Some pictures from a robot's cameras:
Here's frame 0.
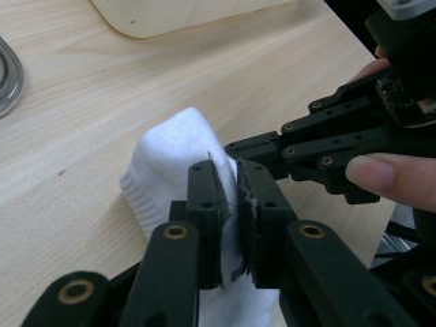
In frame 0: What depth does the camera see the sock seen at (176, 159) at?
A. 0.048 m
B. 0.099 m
B.
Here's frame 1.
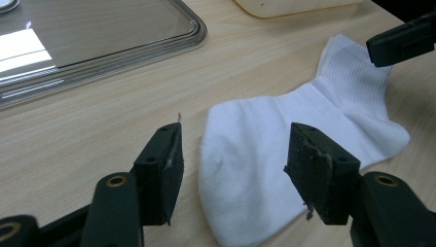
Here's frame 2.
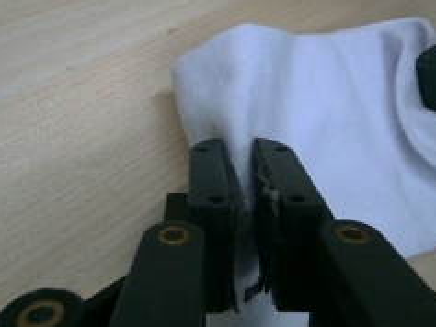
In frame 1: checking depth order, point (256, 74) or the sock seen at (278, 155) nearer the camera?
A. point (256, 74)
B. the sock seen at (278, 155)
B.
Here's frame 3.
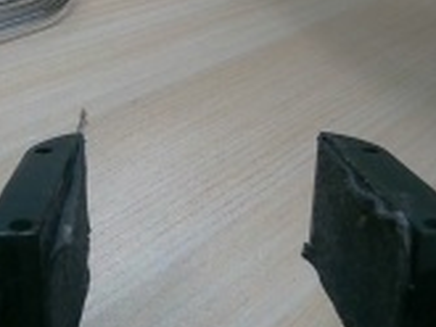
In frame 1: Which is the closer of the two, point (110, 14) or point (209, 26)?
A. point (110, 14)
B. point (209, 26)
A.
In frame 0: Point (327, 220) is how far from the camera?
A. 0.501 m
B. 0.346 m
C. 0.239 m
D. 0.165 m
C.
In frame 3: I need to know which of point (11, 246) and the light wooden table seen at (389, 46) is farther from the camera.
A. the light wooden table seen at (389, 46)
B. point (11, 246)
A.
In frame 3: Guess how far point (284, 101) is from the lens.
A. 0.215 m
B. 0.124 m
A.
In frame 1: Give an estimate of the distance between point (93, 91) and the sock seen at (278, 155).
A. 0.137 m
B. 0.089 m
A.
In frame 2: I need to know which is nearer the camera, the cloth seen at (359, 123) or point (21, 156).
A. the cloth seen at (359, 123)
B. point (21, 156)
B.
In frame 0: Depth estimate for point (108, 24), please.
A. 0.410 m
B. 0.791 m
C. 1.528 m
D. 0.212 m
D.
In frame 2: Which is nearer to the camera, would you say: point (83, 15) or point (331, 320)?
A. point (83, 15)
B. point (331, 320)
B.
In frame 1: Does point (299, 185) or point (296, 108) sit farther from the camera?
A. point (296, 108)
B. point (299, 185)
A.
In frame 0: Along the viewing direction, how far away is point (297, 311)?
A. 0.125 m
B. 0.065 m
B.
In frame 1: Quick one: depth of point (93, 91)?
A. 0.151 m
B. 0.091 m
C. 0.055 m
A.
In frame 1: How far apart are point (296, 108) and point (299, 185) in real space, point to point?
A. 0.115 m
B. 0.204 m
A.
